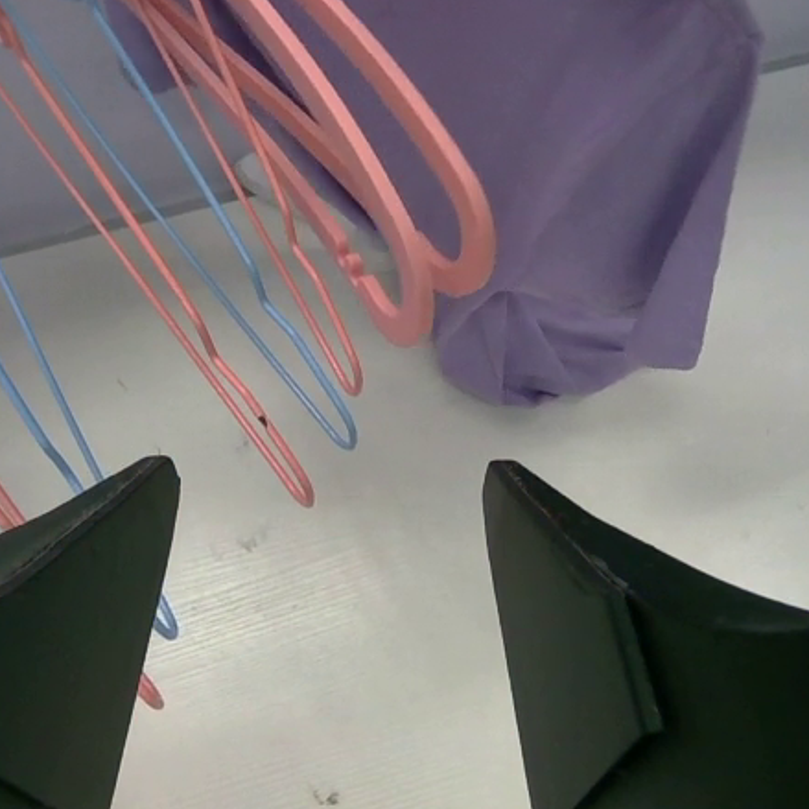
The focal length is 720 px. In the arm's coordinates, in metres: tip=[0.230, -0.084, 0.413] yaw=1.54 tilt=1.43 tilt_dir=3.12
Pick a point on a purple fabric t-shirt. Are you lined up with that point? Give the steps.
Purple fabric t-shirt: pixel (590, 82)
Spot straight below the gripper: (368, 721)
Offset right in the picture ≈ 0.117 m
Offset up in the picture ≈ 0.250 m
Picture right, in the arm's axes = (cos(yaw), sin(yaw)) = (cos(1.54), sin(1.54)) = (0.031, 1.000)
Picture up, in the arm's axes = (-sin(yaw), cos(yaw)) = (-1.000, 0.031)
Move = offset right * picture right + offset up * picture up = 0.117 * (0.031, 1.000) + 0.250 * (-1.000, 0.031) = (-0.246, 0.125) m
New position = tip + move = (0.230, -0.084) + (-0.246, 0.125) = (-0.016, 0.041) m
Length of the move = sqrt((-0.246)^2 + 0.125^2) = 0.276 m
Lined up (within 0.02 m)? 0.276 >= 0.02, so no
